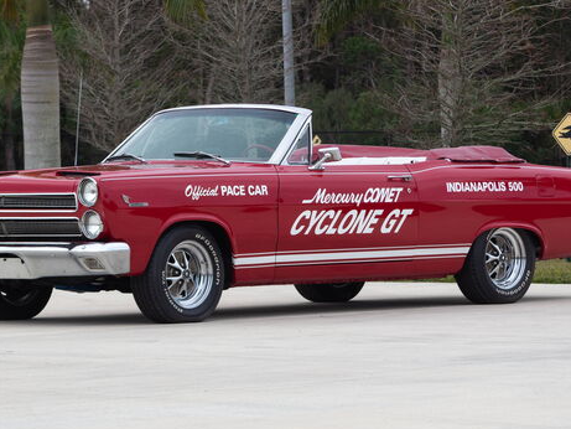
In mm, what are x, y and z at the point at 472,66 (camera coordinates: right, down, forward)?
(3149, -2492, 29482)

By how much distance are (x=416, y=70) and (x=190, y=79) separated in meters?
6.71

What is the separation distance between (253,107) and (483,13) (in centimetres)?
1768

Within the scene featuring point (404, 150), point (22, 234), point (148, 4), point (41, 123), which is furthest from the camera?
point (148, 4)

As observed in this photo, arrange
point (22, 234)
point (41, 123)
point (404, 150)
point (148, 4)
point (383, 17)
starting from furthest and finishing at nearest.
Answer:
point (383, 17) > point (148, 4) > point (41, 123) > point (404, 150) > point (22, 234)

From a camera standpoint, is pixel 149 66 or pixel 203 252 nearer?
pixel 203 252

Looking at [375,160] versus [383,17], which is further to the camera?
[383,17]

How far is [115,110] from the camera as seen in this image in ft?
132

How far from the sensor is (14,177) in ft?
41.4

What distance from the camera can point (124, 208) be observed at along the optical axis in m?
12.1

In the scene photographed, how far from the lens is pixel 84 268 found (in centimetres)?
1209

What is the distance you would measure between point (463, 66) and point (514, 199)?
47.4 feet

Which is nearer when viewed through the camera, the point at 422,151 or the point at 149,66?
the point at 422,151

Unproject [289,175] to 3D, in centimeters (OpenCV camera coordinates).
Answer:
(3, -30, 1328)

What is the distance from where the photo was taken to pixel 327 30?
33.6 meters

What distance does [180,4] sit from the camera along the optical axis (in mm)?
23227

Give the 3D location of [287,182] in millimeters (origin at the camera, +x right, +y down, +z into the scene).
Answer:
(19, -239, 13229)

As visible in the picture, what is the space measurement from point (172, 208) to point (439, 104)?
17.9 metres

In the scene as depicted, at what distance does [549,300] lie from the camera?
50.3 feet

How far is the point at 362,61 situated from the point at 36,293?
4924 centimetres

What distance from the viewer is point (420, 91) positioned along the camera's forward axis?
1299 inches

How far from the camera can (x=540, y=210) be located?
15.0 m

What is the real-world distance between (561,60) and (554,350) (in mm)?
46977
